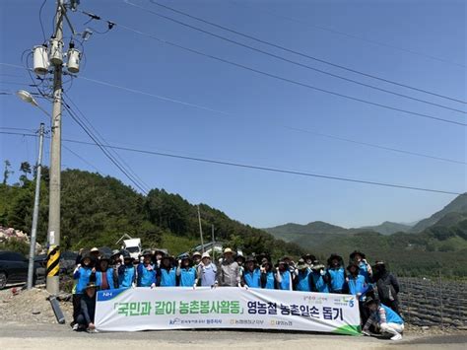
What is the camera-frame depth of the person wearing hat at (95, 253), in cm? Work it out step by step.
Edges: (95, 246), (95, 261)
Real size across the view ≈ 36.9 cm
Size in the image = 261 − 246 = 15 px
Focal length ≈ 430 px
Depth = focal length × real size ÷ size in the image = 430 × 36.9 ÷ 15 = 1057.8 cm
